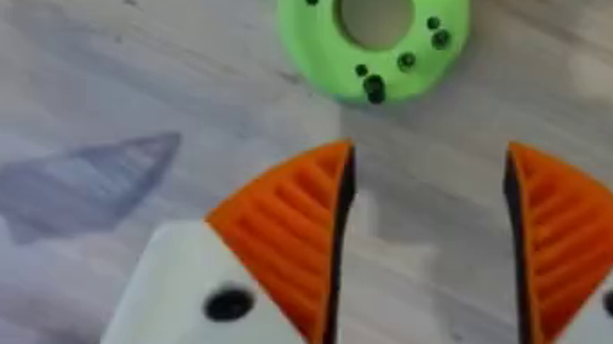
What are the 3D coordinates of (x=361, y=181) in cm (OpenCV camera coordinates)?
(2.9, 0.5, 34.4)

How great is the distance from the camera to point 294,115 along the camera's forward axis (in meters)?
0.34

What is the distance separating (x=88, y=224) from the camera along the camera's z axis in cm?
37.7

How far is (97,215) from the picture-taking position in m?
0.38

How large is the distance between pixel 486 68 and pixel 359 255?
0.397 feet

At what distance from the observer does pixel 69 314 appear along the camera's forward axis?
1.301ft

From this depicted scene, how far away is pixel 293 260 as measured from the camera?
13.2 cm

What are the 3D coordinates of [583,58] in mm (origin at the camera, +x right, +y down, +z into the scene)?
(137, -56, 306)

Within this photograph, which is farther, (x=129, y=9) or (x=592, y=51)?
(x=129, y=9)

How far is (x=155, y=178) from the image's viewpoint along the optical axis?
1.190 feet

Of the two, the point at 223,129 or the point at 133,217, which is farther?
the point at 133,217

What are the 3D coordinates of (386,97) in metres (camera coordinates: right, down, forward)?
(0.038, -0.035, 0.307)

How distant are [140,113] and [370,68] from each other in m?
0.12

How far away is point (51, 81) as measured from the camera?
35.5 cm

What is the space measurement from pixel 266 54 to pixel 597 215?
0.737 ft

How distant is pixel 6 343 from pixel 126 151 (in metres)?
0.14

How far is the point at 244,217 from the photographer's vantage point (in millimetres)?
144

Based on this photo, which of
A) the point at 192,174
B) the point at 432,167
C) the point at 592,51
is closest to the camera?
the point at 592,51

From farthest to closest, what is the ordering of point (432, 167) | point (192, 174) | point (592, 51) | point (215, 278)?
point (192, 174) → point (432, 167) → point (592, 51) → point (215, 278)

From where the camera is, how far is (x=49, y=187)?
1.226 feet

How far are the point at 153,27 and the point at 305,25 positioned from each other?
3.22 inches

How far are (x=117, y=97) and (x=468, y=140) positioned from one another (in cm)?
18.1
